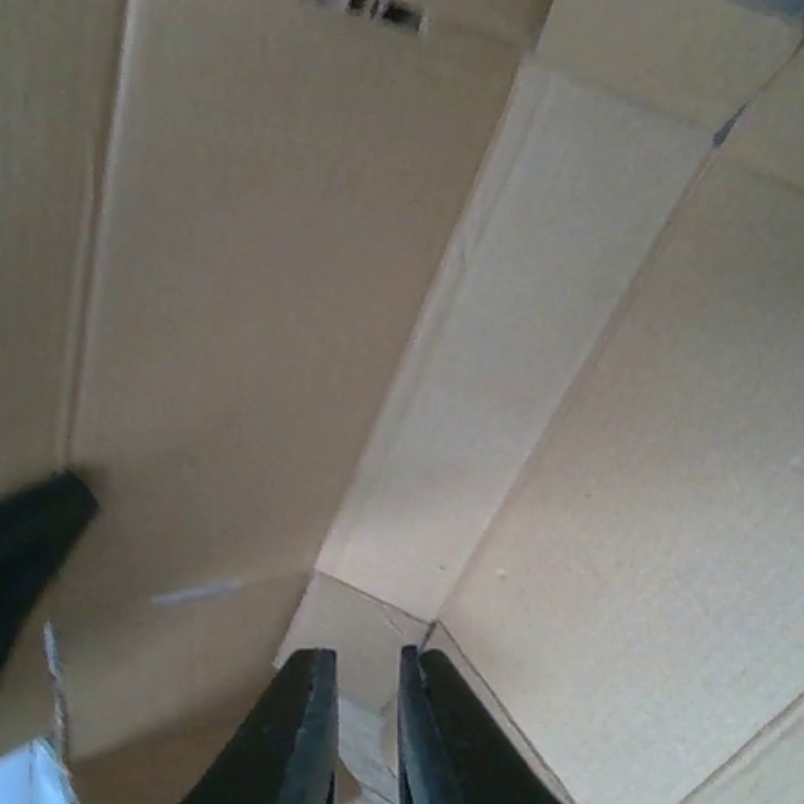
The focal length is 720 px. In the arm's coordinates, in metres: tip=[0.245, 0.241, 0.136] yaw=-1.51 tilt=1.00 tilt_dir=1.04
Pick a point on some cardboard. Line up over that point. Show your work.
Cardboard: at (727, 508)
Spot straight below the gripper: (772, 594)
Gap right in the image ≈ -0.010 m
Gap up in the image ≈ 0.021 m
Image right, in the arm's axes = (cos(yaw), sin(yaw)) = (cos(-1.51), sin(-1.51)) = (0.061, -0.998)
Image up, in the arm's axes = (-sin(yaw), cos(yaw)) = (0.998, 0.061)
Move = gap right * image right + gap up * image up = -0.010 * (0.061, -0.998) + 0.021 * (0.998, 0.061) = (0.020, 0.011) m
Goal = tip + move = (0.245, 0.241) + (0.020, 0.011) = (0.265, 0.252) m
Distance to move = sqrt(0.020^2 + 0.011^2) = 0.023 m
Lined up before the move (within 0.02 m)? 0.023 >= 0.02, so no
